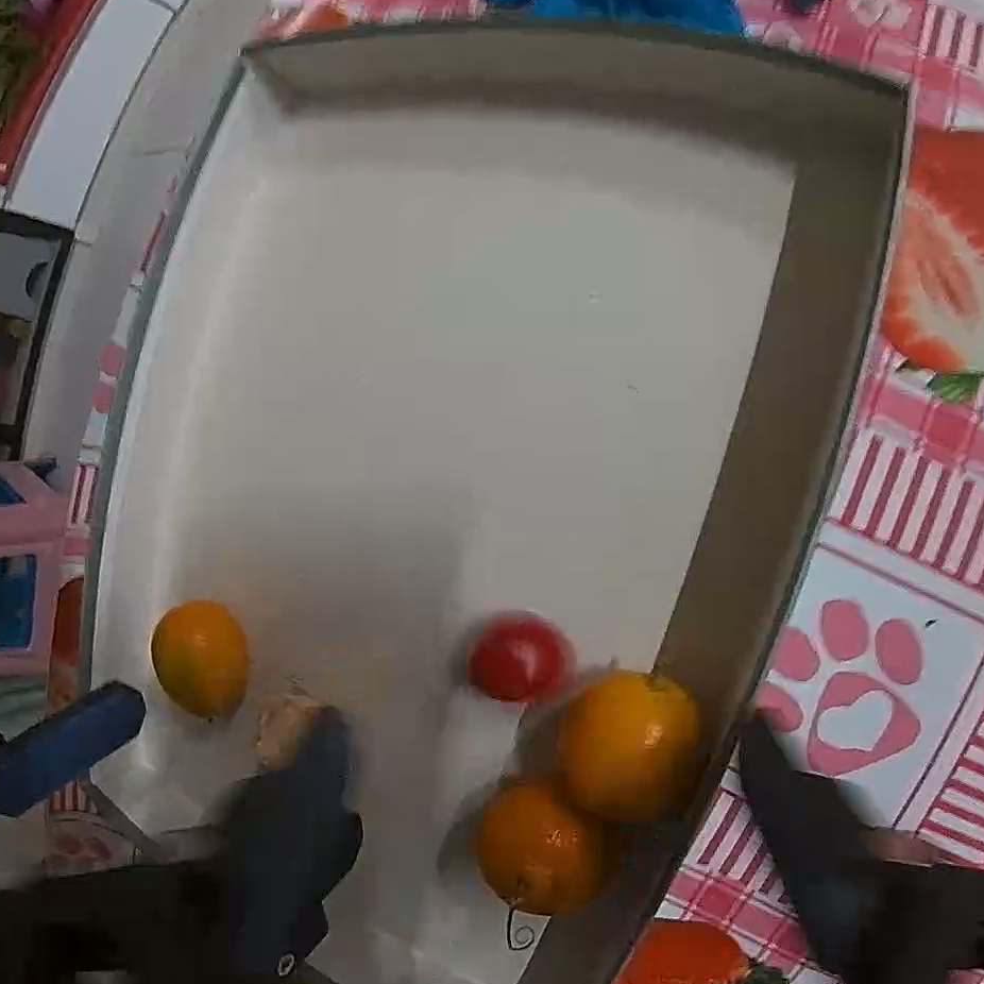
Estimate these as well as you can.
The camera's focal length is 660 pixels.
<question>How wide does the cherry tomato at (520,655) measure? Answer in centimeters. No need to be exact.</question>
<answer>approx. 3 centimeters</answer>
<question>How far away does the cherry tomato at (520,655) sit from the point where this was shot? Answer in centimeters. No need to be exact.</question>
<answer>approx. 16 centimeters</answer>
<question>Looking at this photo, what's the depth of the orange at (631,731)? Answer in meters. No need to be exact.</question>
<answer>approx. 0.14 meters</answer>
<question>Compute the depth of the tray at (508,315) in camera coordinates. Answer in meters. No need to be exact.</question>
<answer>approx. 0.17 meters</answer>
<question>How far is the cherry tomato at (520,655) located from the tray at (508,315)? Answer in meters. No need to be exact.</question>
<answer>approx. 0.09 meters</answer>
